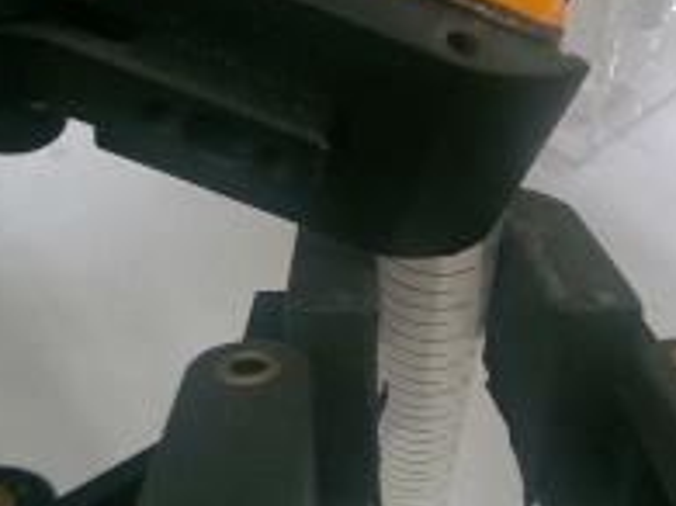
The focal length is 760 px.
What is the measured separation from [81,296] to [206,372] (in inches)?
7.20

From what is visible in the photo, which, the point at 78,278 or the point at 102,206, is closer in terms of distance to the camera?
the point at 78,278

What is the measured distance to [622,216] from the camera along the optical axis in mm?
238

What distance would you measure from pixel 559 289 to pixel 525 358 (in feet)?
0.034

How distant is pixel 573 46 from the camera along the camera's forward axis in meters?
0.230

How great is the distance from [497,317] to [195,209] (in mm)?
183

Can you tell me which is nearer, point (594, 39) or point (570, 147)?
point (594, 39)

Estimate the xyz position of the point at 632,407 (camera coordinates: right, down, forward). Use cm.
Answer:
(2.9, 1.5, 7.2)

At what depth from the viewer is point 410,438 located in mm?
110

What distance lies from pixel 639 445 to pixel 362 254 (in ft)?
0.118

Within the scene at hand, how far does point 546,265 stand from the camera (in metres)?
0.081

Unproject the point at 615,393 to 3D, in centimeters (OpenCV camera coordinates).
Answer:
(2.9, 1.5, 7.7)

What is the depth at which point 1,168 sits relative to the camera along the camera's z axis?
286 mm

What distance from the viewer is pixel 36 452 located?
20.8cm

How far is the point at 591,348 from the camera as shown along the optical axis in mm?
75

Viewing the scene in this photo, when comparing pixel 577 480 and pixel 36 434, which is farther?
pixel 36 434

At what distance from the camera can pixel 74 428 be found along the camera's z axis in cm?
21.2
